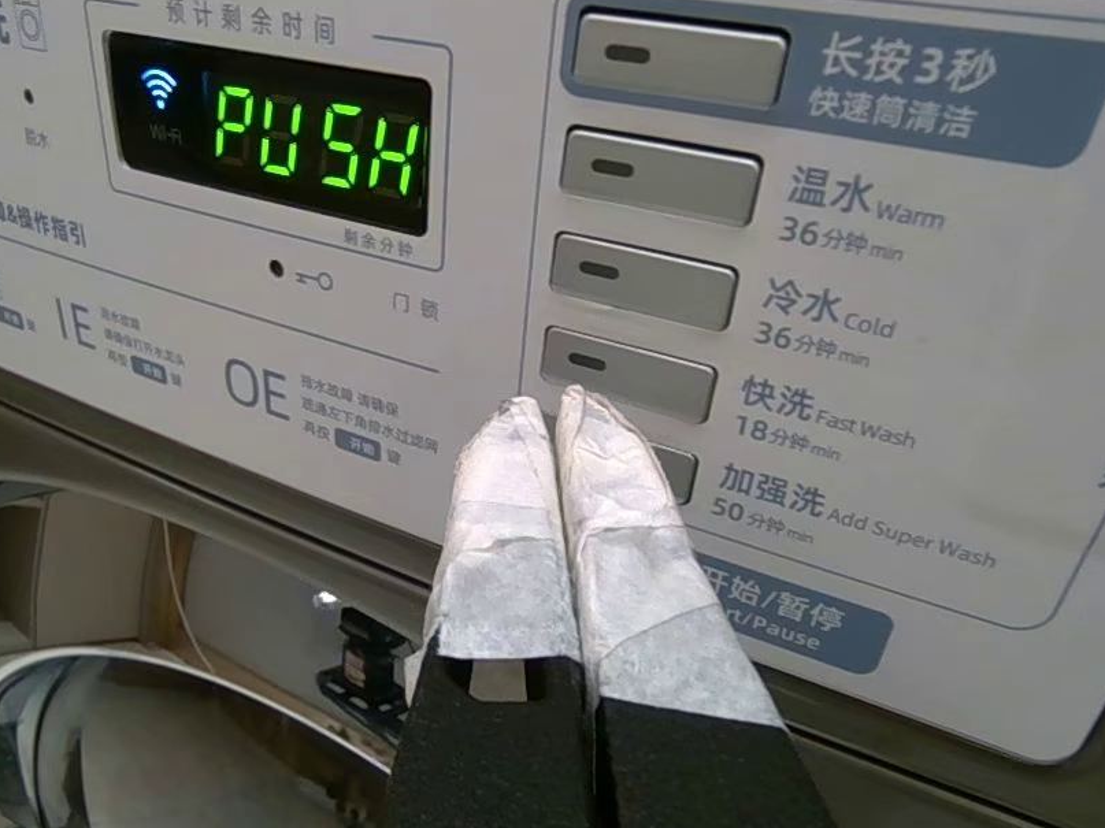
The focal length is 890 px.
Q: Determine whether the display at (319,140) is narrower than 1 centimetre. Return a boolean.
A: False
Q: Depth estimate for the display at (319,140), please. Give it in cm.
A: Roughly 16.6 centimetres
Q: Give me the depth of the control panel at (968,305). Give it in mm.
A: Roughly 126 millimetres
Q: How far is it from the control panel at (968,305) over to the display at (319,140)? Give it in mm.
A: Roughly 115 millimetres
